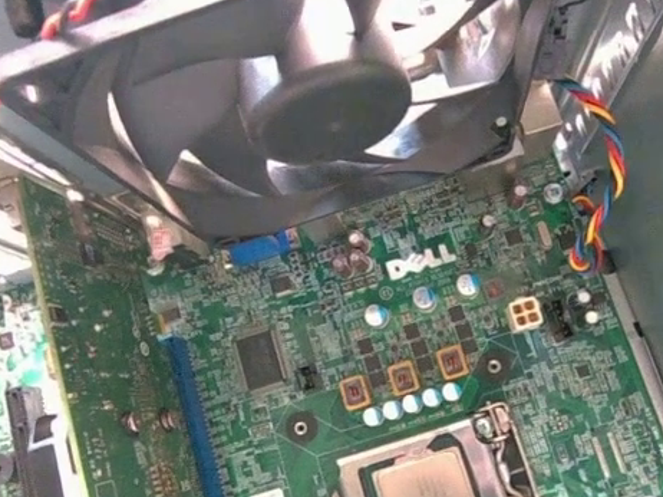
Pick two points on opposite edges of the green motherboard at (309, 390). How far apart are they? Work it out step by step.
True size ~ 18.5 cm
Edge pixels: (68, 416), (634, 357)
Size in the image = sqrt((634 - 68)**2 + (416 - 357)**2) = 569 px
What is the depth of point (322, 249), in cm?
22.5
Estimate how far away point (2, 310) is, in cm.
23.1
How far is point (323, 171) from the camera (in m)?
0.171
